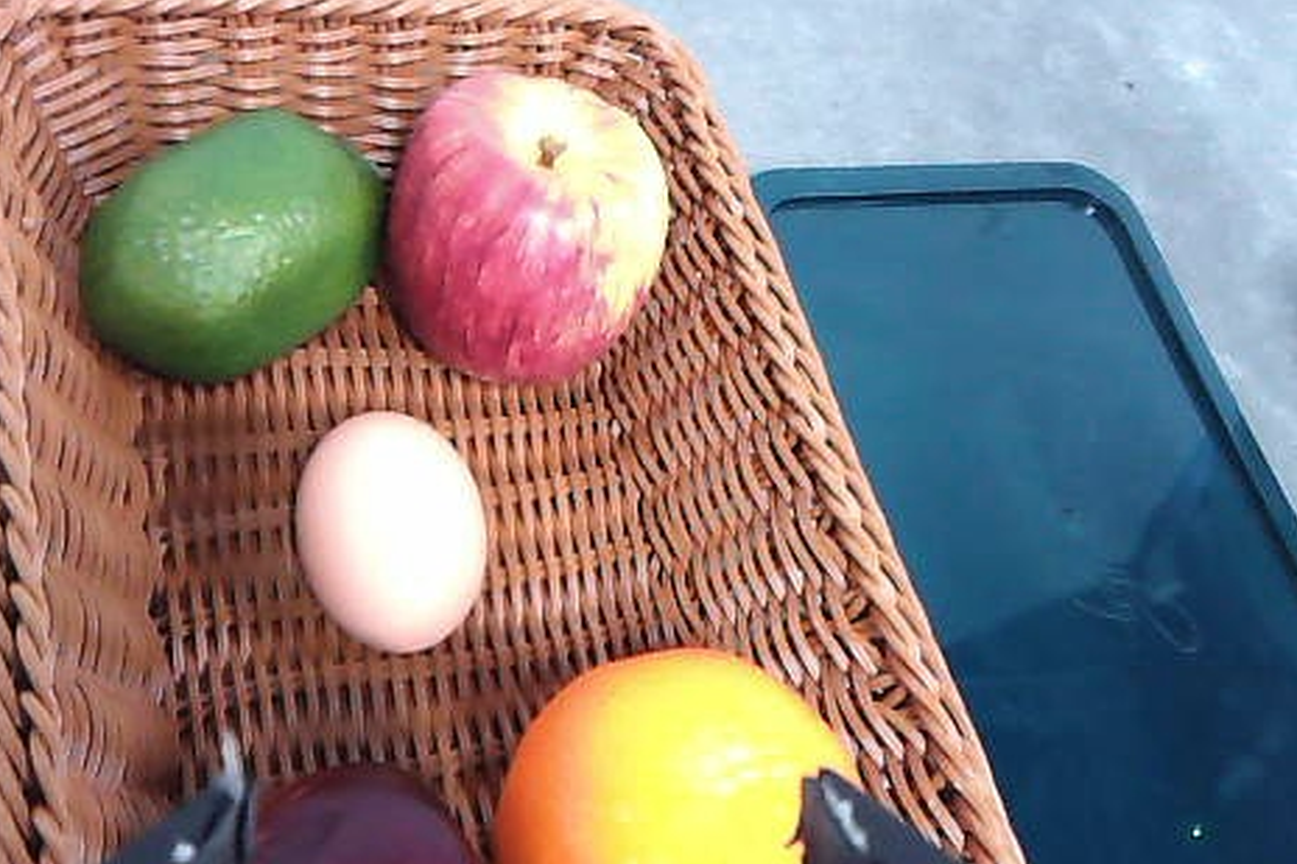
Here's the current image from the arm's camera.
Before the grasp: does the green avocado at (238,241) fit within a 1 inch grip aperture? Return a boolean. false
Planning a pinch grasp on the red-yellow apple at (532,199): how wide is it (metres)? I'd estimate 0.067 metres.
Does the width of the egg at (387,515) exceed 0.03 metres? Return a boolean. true
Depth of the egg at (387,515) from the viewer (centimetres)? It's 28.4 centimetres away.
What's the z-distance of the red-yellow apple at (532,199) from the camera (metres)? Estimated at 0.297 metres.
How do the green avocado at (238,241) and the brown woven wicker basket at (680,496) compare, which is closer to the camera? the green avocado
